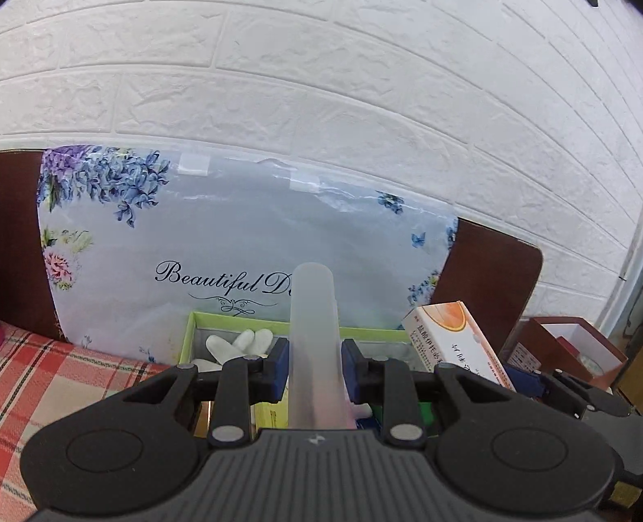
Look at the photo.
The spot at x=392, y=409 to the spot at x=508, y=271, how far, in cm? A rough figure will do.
The 3D distance between the spot at x=392, y=409 and the spot at x=508, y=271 comes to 40 cm.

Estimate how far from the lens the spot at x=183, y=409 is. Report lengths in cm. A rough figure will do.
The estimated depth of the spot at x=183, y=409 from the camera is 7 cm.

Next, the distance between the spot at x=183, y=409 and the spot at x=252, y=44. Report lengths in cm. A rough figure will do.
The 3D distance between the spot at x=183, y=409 and the spot at x=252, y=44 comes to 30 cm.

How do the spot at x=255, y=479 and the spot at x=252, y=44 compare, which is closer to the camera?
Of the spot at x=252, y=44 and the spot at x=255, y=479, the one nearer the lens is the spot at x=255, y=479.

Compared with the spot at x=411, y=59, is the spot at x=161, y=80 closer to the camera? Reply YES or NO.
YES.

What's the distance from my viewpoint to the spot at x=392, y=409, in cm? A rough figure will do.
The estimated depth of the spot at x=392, y=409 from the camera is 7 cm.

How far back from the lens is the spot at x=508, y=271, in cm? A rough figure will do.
The distance from the camera to the spot at x=508, y=271 comes out to 38 cm.

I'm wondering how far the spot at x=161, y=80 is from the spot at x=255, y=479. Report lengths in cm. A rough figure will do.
In the real scene, the spot at x=255, y=479 and the spot at x=161, y=80 are separated by 32 cm, point to point.

